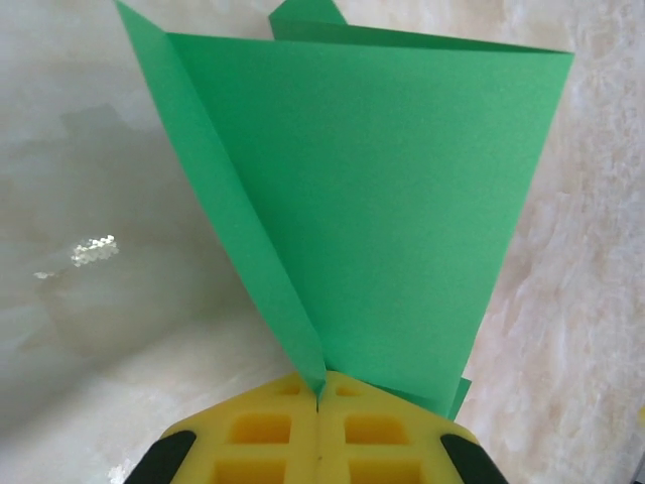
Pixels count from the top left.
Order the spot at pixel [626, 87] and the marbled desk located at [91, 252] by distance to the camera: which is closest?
marbled desk located at [91, 252]

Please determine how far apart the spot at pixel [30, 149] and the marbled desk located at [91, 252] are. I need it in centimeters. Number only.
2.6

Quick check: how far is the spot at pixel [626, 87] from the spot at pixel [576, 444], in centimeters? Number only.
30.1

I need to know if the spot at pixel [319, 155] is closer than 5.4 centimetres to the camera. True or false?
false

